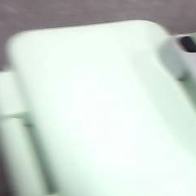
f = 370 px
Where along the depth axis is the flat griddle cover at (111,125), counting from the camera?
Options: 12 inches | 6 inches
12 inches
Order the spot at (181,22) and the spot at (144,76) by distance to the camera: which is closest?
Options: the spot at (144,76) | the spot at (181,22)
the spot at (144,76)
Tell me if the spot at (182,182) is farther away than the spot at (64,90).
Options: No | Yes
No
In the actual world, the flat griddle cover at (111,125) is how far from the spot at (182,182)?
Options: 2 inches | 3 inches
3 inches
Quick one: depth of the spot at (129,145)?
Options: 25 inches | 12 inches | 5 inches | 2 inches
12 inches
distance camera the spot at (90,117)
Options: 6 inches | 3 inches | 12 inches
12 inches
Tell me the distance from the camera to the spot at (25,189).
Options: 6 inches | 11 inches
11 inches
